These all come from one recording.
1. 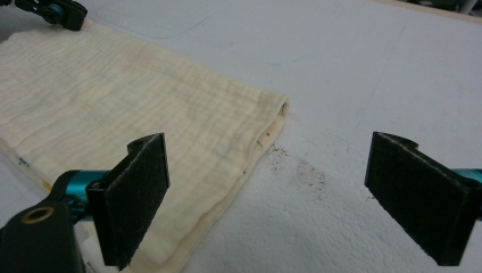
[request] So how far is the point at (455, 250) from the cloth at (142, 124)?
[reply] Approximately 18.5 cm
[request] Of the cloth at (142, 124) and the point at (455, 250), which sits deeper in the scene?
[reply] The cloth at (142, 124)
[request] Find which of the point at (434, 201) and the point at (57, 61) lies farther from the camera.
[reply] The point at (57, 61)
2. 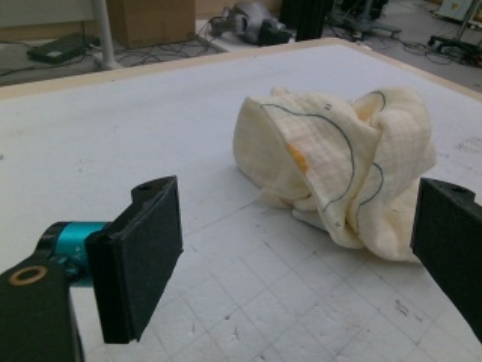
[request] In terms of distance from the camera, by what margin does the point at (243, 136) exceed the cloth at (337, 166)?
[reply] Approximately 4.7 cm
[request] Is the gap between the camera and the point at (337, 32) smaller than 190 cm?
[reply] No
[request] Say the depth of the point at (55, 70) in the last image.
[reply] Approximately 186.5 cm
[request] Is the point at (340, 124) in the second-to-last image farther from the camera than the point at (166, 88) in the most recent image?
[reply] No
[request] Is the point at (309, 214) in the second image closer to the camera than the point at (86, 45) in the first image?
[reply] Yes
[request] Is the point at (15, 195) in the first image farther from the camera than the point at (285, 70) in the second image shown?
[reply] No
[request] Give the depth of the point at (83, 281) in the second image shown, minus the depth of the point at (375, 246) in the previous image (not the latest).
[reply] -5.5 cm
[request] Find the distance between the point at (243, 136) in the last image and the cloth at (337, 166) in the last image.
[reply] Approximately 7.7 cm
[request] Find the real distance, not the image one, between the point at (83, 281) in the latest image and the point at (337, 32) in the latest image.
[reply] Approximately 336.2 cm
